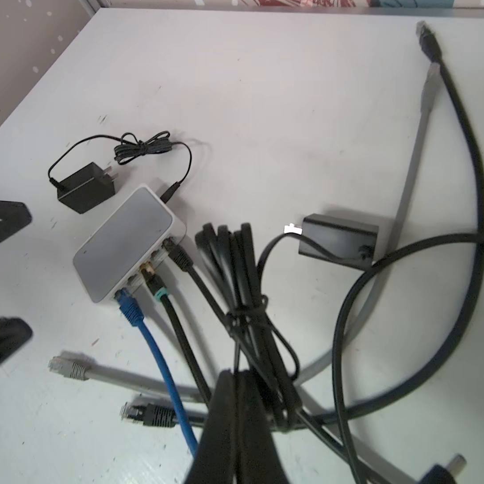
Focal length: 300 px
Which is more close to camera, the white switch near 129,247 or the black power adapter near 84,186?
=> the white switch
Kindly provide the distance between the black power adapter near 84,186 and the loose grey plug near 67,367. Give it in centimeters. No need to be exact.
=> 17 cm
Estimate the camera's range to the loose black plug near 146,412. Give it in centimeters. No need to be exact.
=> 22 cm
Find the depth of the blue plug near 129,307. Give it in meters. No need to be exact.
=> 0.26 m
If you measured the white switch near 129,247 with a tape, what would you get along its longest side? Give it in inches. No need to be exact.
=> 4 in
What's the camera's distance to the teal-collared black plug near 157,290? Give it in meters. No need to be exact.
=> 0.25 m
